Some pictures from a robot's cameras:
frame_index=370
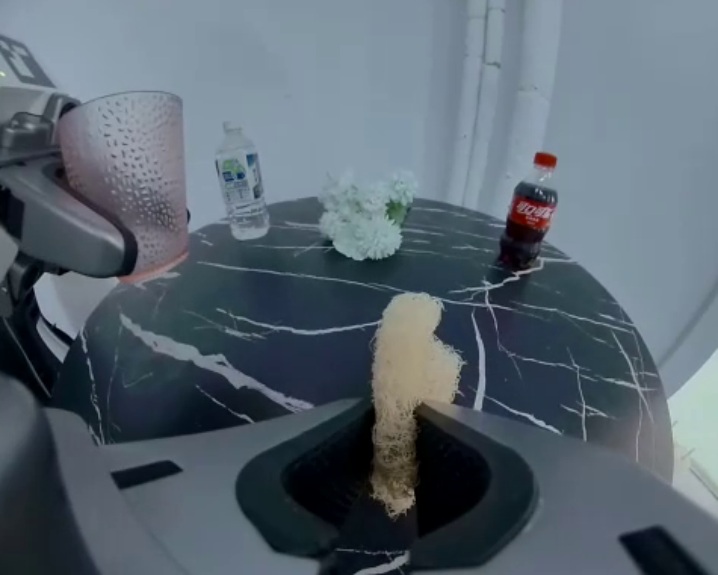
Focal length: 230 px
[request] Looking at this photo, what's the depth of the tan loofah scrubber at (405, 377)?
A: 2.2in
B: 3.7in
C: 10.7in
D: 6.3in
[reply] B: 3.7in
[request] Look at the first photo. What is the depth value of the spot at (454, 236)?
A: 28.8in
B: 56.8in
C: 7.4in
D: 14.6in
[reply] D: 14.6in
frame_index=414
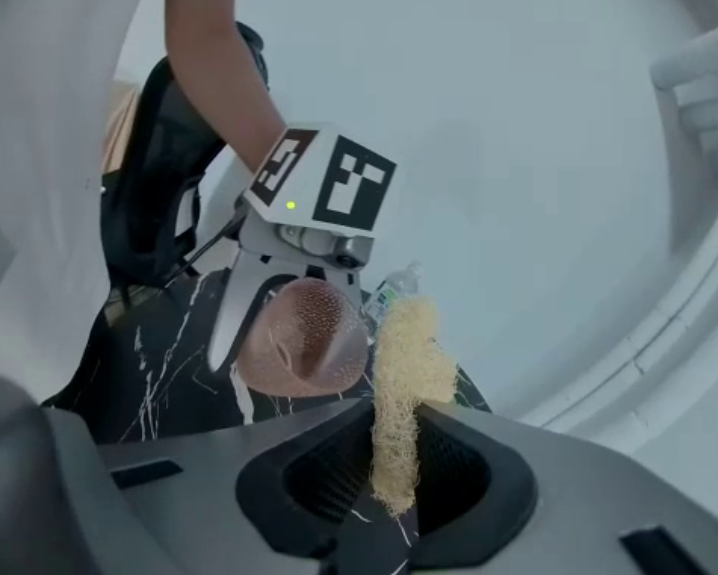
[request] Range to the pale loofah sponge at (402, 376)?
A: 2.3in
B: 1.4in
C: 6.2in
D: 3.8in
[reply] D: 3.8in
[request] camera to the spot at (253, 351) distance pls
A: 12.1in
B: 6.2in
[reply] B: 6.2in
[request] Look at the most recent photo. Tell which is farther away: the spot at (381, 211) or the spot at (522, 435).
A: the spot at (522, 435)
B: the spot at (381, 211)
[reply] B: the spot at (381, 211)
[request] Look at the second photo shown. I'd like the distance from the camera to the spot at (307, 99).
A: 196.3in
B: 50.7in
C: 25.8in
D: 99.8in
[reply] C: 25.8in
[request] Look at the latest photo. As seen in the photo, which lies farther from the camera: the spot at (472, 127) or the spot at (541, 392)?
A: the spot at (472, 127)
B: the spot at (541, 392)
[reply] B: the spot at (541, 392)
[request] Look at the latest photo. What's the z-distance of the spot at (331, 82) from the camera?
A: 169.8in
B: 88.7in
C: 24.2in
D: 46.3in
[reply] C: 24.2in
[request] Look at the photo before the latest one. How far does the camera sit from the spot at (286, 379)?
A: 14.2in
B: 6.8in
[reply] B: 6.8in
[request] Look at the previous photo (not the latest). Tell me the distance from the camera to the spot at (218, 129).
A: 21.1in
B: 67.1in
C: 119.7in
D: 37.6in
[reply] A: 21.1in
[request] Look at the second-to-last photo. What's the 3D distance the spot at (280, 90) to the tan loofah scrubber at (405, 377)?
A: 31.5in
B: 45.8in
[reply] A: 31.5in
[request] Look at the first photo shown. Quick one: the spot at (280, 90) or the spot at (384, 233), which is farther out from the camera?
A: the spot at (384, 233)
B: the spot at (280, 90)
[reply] B: the spot at (280, 90)
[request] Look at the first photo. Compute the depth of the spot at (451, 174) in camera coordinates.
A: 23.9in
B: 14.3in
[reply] A: 23.9in
